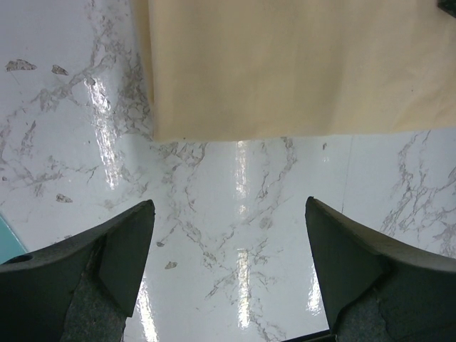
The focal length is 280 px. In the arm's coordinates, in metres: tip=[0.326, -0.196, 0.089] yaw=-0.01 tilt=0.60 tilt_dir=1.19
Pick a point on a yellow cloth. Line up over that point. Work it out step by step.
Yellow cloth: at (247, 69)
Going straight down, the gripper lands at: (206, 164)
Error right in the picture ≈ 0.024 m
Error up in the picture ≈ 0.070 m
Picture right, in the arm's axes = (cos(yaw), sin(yaw)) = (cos(-0.01), sin(-0.01)) = (1.000, -0.010)
Picture up, in the arm's axes = (-sin(yaw), cos(yaw)) = (0.010, 1.000)
Move = error right × picture right + error up × picture up = 0.024 × (1.000, -0.010) + 0.070 × (0.010, 1.000) = (0.025, 0.070) m
New position = tip + move = (0.326, -0.196) + (0.025, 0.070) = (0.351, -0.126) m
Distance to move = √(0.025² + 0.070²) = 0.074 m
Already lined up (within 0.02 m)? 0.074 ≥ 0.02, so no
